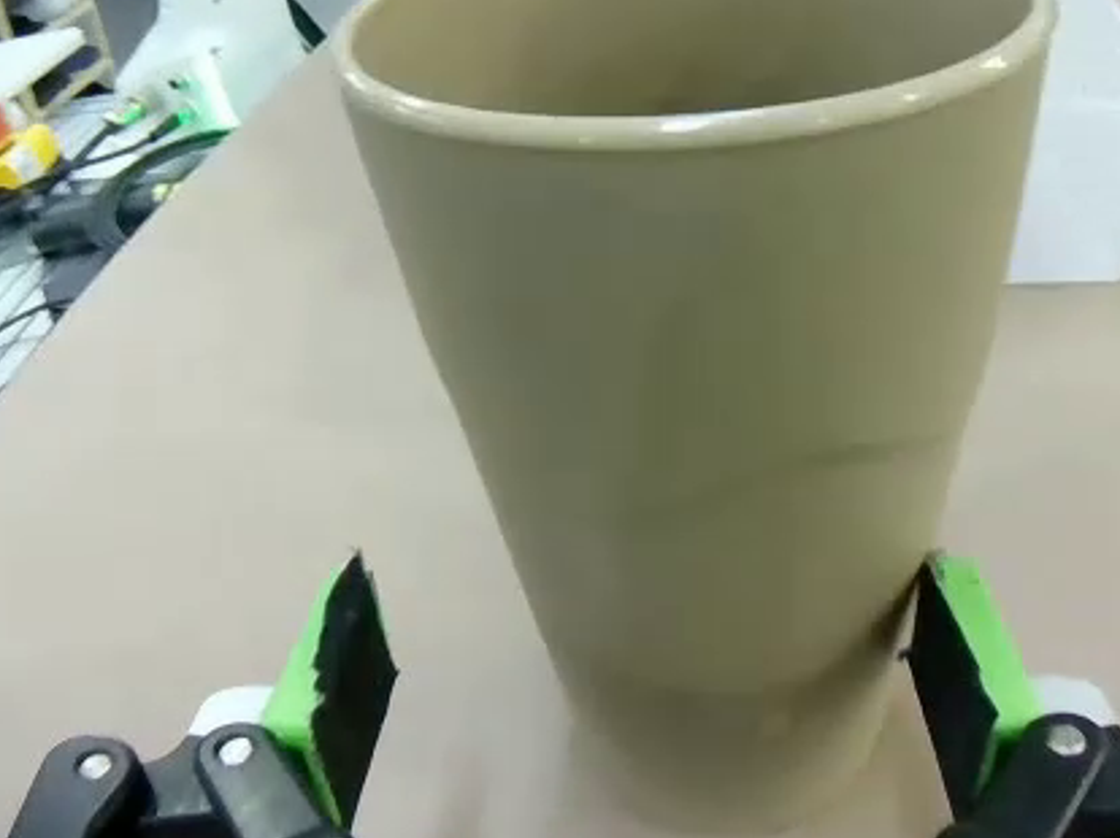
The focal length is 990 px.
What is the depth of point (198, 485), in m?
0.28
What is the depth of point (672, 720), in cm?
14.1
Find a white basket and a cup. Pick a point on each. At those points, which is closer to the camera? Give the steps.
White basket: at (1094, 187), depth: about 28.6 cm
Cup: at (696, 158), depth: about 7.5 cm
Compare the depths: 7.5 < 28.6
Closer to the camera: cup
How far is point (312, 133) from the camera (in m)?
0.48
